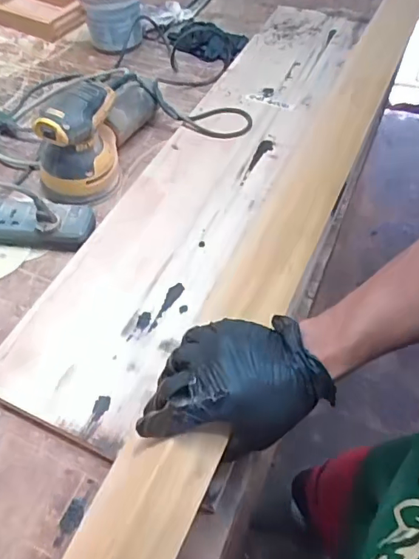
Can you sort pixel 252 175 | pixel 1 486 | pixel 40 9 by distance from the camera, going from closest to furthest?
pixel 1 486 < pixel 252 175 < pixel 40 9

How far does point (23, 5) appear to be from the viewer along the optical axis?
114.9cm

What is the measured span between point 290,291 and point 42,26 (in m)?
0.964

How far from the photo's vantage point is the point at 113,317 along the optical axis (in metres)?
0.571

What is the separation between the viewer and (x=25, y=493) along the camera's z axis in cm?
47.5

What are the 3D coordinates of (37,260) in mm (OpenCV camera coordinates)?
(-232, -25, 647)

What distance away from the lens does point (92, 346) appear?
0.552m

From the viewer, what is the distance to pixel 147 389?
20.46 inches

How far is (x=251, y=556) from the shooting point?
1.196 m

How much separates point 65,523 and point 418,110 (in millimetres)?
2358

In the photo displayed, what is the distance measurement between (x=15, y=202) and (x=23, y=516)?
15.92 inches

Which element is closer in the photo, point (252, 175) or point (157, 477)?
point (157, 477)

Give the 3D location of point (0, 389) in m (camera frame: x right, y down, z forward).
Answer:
(-0.223, 0.117, 0.517)

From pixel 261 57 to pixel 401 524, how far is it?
82.2 centimetres

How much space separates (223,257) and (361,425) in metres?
0.914

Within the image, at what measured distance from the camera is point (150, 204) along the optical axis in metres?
0.685

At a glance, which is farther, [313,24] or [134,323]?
[313,24]

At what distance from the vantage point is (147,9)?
1118mm

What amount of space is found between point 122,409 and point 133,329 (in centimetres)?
9.4

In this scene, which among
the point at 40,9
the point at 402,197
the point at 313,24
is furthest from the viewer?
the point at 402,197

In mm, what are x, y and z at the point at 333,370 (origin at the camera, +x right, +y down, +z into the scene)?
(100, 73, 400)

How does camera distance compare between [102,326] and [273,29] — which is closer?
[102,326]

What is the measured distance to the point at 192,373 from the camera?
385mm
